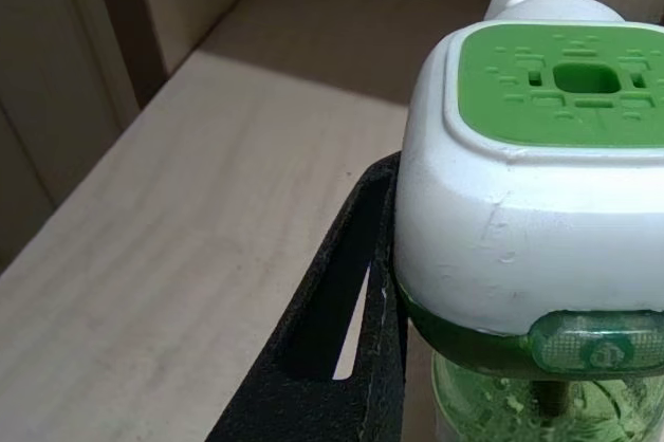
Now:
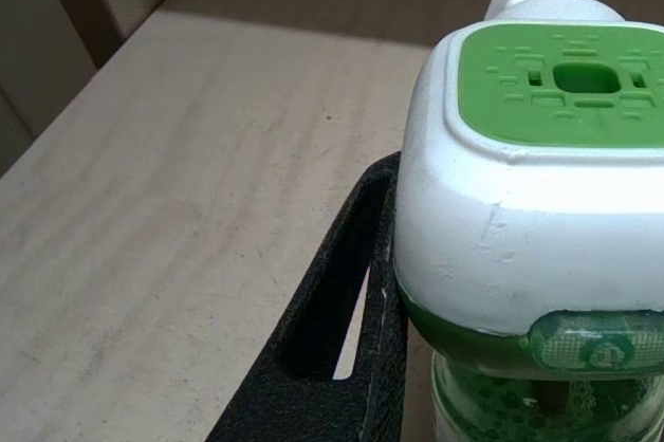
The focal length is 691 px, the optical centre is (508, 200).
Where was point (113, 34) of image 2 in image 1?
[159, 68]
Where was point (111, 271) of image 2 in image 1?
[168, 294]
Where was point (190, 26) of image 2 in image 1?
[227, 71]
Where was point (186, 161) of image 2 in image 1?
[228, 200]
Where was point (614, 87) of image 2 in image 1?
on the gripper
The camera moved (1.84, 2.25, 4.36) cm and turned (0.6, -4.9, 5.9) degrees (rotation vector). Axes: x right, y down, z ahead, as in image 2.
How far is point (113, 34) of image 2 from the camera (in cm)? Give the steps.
Match in image 1: (159, 68)
Lens distortion: small
Corrected for the turn = (159, 68) rotated by (-0.6, 4.9, -5.9) degrees = (220, 113)
Disparity in x = 220 − 113 = 107 px
Pixels from centre = 220 − 508 = -288 px
Depth = (focal length × move right − pixels from centre × move ahead) ÷ disparity = (691 × 1.84 − (-288) × 4.36) ÷ 107 = (1271.44 − (-1255.68)) ÷ 107 = 2527.12 ÷ 107 = 23.6 cm
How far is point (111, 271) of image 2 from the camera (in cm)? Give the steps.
Match in image 1: (168, 294)
Lens distortion: small
Corrected for the turn = (168, 294) rotated by (-0.6, 4.9, -5.9) degrees = (249, 328)
Disparity in x = 249 − 111 = 138 px
Pixels from centre = 249 − 508 = -259 px
Depth = (focal length × move right − pixels from centre × move ahead) ÷ disparity = (691 × 1.84 − (-259) × 4.36) ÷ 138 = (1271.44 − (-1129.24)) ÷ 138 = 2400.68 ÷ 138 = 17.4 cm
